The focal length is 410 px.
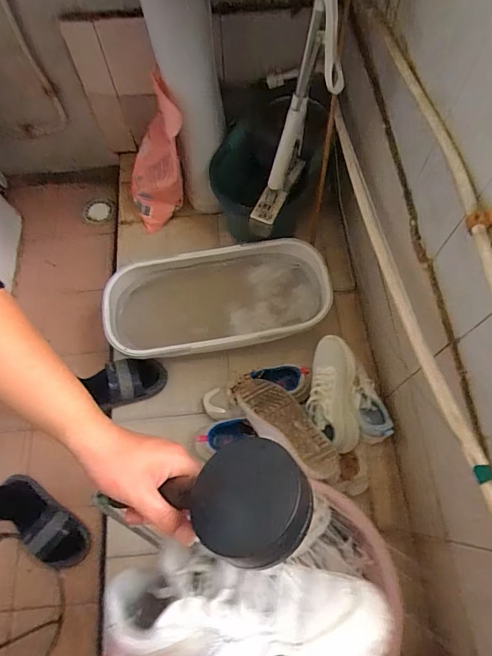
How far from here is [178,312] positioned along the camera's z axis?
102.2 centimetres

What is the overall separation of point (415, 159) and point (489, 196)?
25.5 centimetres

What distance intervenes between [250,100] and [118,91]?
1.144 feet

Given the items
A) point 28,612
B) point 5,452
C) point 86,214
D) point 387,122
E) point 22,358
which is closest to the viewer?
point 22,358

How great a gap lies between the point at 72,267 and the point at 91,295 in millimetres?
125

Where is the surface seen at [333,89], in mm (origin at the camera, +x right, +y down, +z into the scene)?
(158, -430, 750)

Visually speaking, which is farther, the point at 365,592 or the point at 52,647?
the point at 52,647

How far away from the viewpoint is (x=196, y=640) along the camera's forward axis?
1.115ft

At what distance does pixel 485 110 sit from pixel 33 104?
1108 mm

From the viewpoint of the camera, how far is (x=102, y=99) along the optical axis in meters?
1.139

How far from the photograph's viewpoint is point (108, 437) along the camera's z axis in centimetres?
34.8

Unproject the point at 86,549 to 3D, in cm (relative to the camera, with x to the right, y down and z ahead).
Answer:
(-36.1, 50.4, 93.0)

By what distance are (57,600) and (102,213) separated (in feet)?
3.427

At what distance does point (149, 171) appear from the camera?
42.06 inches

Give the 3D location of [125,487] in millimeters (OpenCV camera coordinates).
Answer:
(-99, 131, 336)

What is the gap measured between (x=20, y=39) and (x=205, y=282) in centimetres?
70.9

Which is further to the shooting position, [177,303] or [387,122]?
[177,303]

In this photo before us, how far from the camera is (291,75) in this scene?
107.2cm

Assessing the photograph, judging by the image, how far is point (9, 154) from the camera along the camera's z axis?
1.244 m

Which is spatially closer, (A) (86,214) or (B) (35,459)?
(B) (35,459)

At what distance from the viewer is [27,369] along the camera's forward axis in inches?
13.12

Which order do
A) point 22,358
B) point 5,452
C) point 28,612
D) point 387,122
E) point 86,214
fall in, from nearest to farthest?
point 22,358, point 387,122, point 28,612, point 5,452, point 86,214

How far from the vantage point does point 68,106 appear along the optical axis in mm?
1170
